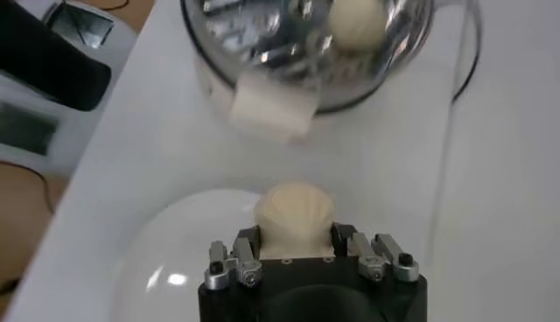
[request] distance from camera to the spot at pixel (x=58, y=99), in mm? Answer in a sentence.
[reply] In this image, the depth of the spot at pixel (x=58, y=99) is roughly 848 millimetres.
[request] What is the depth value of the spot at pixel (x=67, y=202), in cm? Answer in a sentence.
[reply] The z-distance from the camera to the spot at pixel (x=67, y=202) is 40.4 centimetres.
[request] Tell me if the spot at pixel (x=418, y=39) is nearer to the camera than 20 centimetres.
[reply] No.
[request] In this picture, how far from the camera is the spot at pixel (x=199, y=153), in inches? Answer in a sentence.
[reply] The depth of the spot at pixel (x=199, y=153) is 18.3 inches.
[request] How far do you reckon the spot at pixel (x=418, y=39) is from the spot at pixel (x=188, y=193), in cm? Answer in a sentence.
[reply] The spot at pixel (x=188, y=193) lies at a distance from the spot at pixel (x=418, y=39) of about 37.4 centimetres.
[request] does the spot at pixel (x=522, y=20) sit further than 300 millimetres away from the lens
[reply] Yes.
